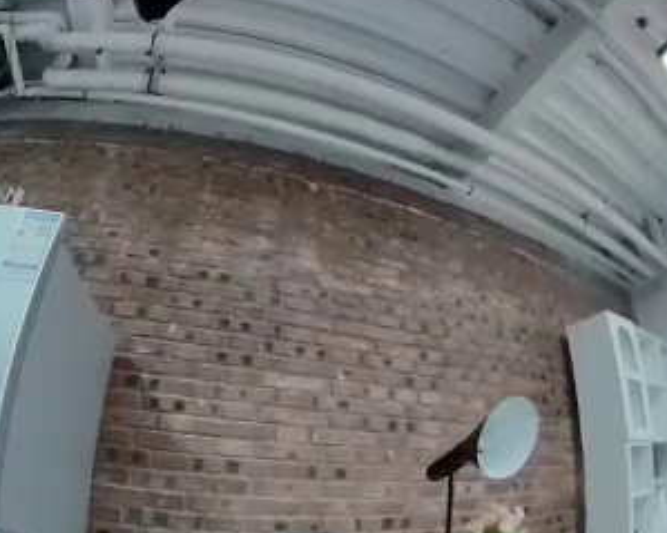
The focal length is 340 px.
Can you tell me whether the lamp at (482, 444) or pixel (561, 103) is closer to the camera? Reply in plain English.
Out of the lamp at (482, 444) and pixel (561, 103), closest to the camera is the lamp at (482, 444).

Which has the larger distance to the camera, pixel (409, 333) or pixel (215, 476)? Reply in plain English.
In terms of distance to the camera, between pixel (409, 333) and pixel (215, 476) the larger belongs to pixel (409, 333).

What's the spatial distance between the lamp at (482, 444) and pixel (409, 333)? Round it. Reply in plain English.
The lamp at (482, 444) and pixel (409, 333) sit about 3 feet from each other.

Please report the distance between the lens and pixel (68, 235). Round it. Reply in plain English.
The depth of pixel (68, 235) is 4 feet.

Which of these two is further from the camera: pixel (228, 286), pixel (574, 154)? Reply in plain English.
Checking pixel (228, 286) against pixel (574, 154), the farther from the camera turns out to be pixel (574, 154).

I want to know how far pixel (362, 317) is from the camera. Round it. Reply in plain English.
In this image, the depth of pixel (362, 317) is roughly 4 feet.

What is the direct line distance between pixel (228, 286) and pixel (68, 235)? Round it. Reply in plain English.
The distance from pixel (228, 286) to pixel (68, 235) is 2 feet.

